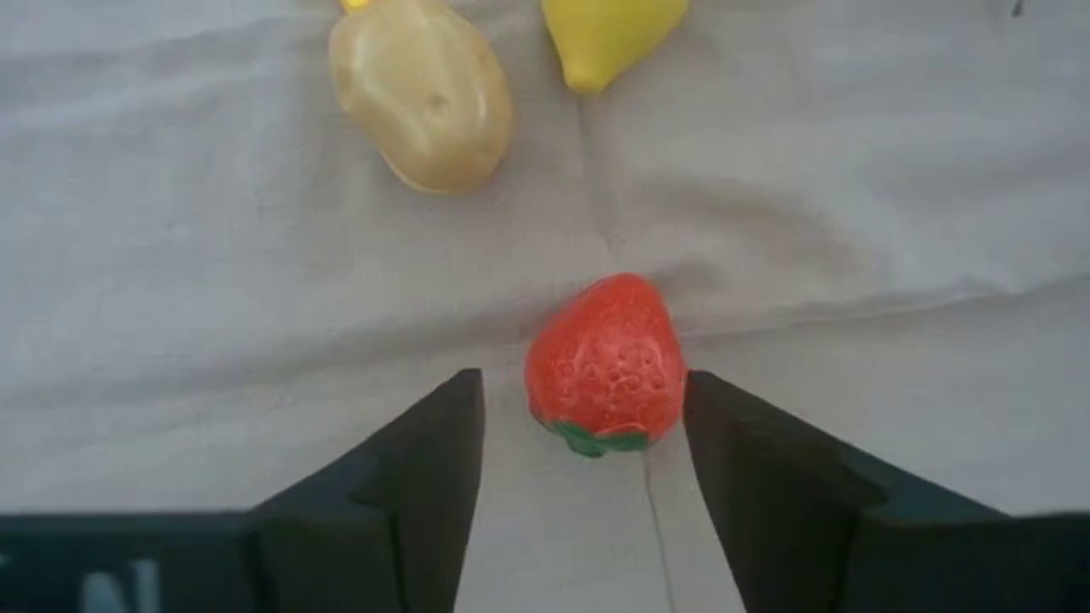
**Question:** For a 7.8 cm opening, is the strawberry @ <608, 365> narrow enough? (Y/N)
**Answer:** Y

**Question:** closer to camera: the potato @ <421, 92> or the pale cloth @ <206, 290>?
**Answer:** potato

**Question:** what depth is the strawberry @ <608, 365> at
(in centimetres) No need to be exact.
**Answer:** 14

